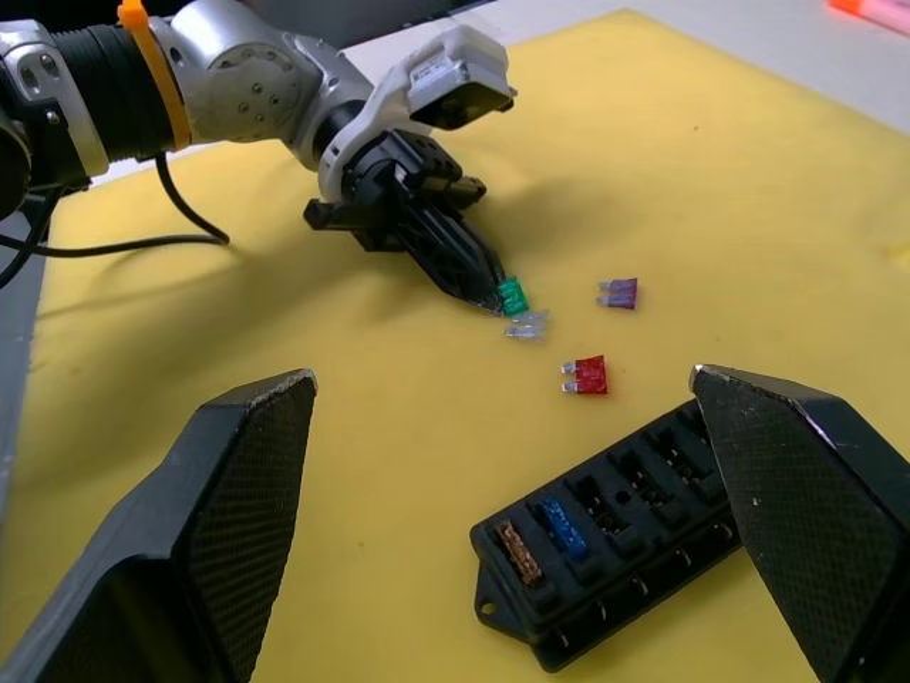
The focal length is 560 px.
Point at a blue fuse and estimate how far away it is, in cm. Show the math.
Location: (566, 537)
Edges: (543, 502), (582, 560)
Apparent size = √((582 − 543)² + (560 − 502)²) = 70 px
Actual size ≈ 2.2 cm
Depth = focal length × actual size ÷ apparent size = 560 × 2.2 ÷ 70 = 17.6 cm
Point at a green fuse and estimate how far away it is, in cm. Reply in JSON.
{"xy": [514, 299], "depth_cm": 28.3}
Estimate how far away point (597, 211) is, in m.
0.326
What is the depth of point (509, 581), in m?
0.174
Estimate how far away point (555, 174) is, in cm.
35.8
